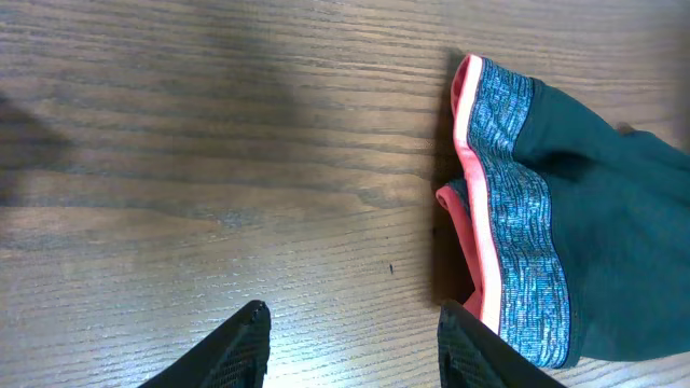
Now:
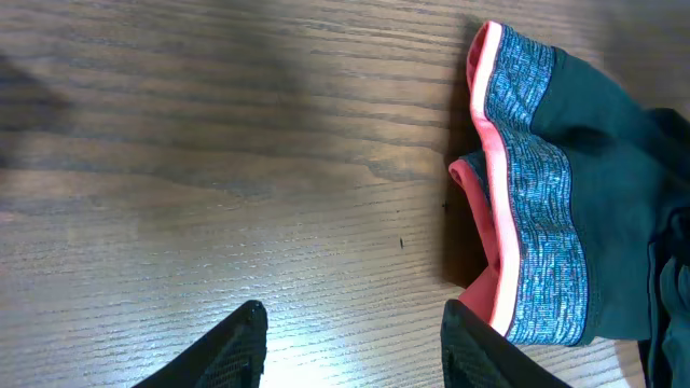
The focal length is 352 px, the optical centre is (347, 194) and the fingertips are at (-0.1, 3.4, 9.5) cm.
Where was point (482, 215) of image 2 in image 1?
[467, 240]
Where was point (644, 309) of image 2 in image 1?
[628, 332]
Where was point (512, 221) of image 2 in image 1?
[493, 247]
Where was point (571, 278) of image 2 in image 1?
[553, 301]
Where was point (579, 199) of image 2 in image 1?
[560, 224]
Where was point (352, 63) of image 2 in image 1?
[340, 95]
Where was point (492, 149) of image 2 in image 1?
[473, 177]
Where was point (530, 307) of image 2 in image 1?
[514, 331]
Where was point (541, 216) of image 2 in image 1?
[522, 240]
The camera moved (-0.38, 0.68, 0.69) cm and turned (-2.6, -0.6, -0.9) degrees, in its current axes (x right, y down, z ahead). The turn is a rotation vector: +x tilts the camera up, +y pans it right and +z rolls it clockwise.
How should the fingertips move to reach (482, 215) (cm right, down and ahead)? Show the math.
In image 1: (467, 240)
Lens distortion: small
With the camera's turn undone = (467, 240) rotated by (2.6, 0.6, 0.9) degrees = (470, 226)
Disparity in x = 470 − 482 = -12 px
Pixels from centre = 470 − 347 = 123 px
Depth = (focal length × move right − pixels from centre × move ahead) / disparity = (352 × (-0.38) − 123 × 0.69) / (-12) = (-133.76 − 84.87) / (-12) = -218.63 / (-12) = 18.2 cm
Right of the camera = (x − centre x) × depth / focal length = (482 − 347) × 18.2 / 352 = 7.0 cm
Down from the camera = (y − centre y) × depth / focal length = (215 − 194) × 18.2 / 352 = 1.1 cm
From the fingertips = (right, down, depth) − fingertips = (7.0, 1.1, 18.2) − (-0.1, 3.4, 9.5) = (7.1, -2.3, 8.7) cm
Is that point where the fingertips would close? no
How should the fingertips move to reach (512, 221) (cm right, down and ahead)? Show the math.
In image 1: (493, 247)
Lens distortion: small, but the parallax is too slight for a reliable depth
Depth by eye ≈ 16.7 cm
Right of the camera = (x − centre x) × depth / focal length = (512 − 347) × 16.7 / 352 = 7.8 cm
Down from the camera = (y − centre y) × depth / focal length = (221 − 194) × 16.7 / 352 = 1.3 cm
From the fingertips = (right, down, depth) − fingertips = (7.8, 1.3, 16.7) − (-0.1, 3.4, 9.5) = (7.9, -2.1, 7.2) cm
Is that point where the fingertips would close? no
